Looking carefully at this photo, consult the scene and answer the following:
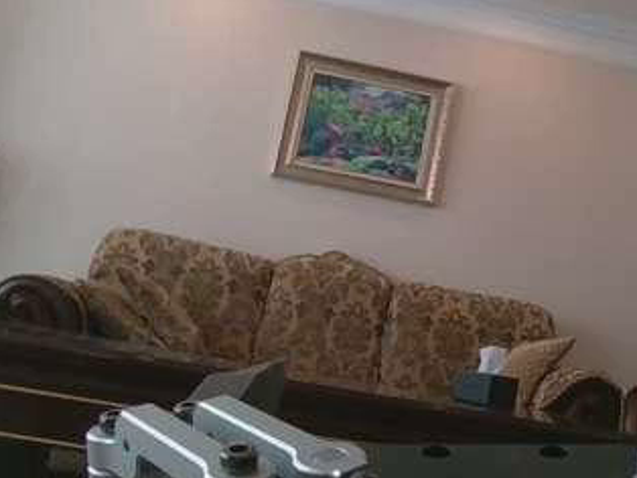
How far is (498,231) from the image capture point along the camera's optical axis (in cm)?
372.7

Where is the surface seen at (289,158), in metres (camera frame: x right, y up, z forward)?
(-0.127, 0.381, 3.782)

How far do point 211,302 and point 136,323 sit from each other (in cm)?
50.9

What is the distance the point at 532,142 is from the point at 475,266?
0.684m

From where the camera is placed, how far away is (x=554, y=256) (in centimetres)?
370.6

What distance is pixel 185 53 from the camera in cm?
385.9

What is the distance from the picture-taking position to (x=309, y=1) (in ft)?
12.810

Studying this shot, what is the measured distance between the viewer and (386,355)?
3.349 m

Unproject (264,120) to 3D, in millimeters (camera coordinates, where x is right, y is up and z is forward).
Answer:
(-244, 566, 3813)

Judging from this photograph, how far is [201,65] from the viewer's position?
3.850 m

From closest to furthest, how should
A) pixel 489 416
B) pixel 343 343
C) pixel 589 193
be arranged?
pixel 489 416
pixel 343 343
pixel 589 193

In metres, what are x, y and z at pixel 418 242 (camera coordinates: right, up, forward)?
(0.479, -0.012, 3.725)

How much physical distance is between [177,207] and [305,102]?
30.35 inches

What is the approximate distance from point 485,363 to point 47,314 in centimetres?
153.1

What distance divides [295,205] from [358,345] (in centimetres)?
77.0

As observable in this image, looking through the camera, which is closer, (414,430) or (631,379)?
(414,430)

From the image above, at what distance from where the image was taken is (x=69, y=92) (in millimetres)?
3828

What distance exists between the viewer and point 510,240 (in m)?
3.721

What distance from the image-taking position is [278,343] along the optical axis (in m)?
3.310

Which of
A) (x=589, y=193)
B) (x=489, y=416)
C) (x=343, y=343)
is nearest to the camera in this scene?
(x=489, y=416)

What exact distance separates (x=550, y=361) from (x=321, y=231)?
4.192 ft

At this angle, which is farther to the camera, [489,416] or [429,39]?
[429,39]
